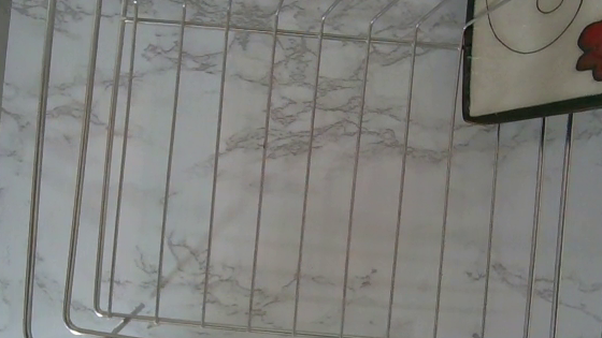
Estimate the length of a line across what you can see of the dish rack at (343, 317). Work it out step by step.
Real size ~ 32.6 cm
Edges: (74, 174), (567, 201)
Size in the image = sqrt((567 - 74)**2 + (201 - 174)**2) = 494 px
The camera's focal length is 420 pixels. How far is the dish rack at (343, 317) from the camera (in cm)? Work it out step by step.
Depth = focal length * real size / size in the image = 420 * 32.6 / 494 = 27.7 cm
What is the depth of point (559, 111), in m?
0.207
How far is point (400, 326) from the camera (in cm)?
29.6
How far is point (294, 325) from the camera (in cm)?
29.5
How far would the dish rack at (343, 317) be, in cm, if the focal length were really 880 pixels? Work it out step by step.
Depth = focal length * real size / size in the image = 880 * 32.6 / 494 = 58.1 cm
